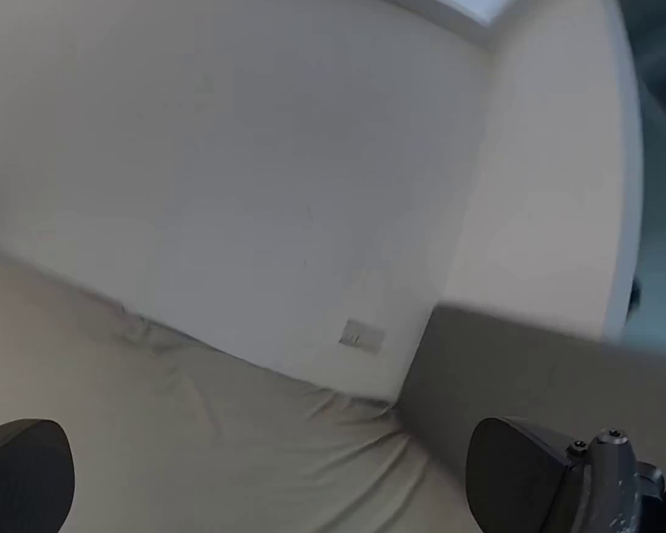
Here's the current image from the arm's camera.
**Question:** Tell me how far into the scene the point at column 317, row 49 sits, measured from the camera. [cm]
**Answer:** That's 139.2 centimeters.

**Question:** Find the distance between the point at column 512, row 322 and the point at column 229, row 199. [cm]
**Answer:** Around 110.1 centimeters.

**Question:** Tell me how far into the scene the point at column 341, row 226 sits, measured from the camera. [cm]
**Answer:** Depth: 140.8 centimeters.

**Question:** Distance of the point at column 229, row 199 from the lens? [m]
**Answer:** I'd say 1.319 meters.

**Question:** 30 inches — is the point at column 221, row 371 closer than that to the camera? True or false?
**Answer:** False

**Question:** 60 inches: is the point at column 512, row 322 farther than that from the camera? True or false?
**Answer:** False

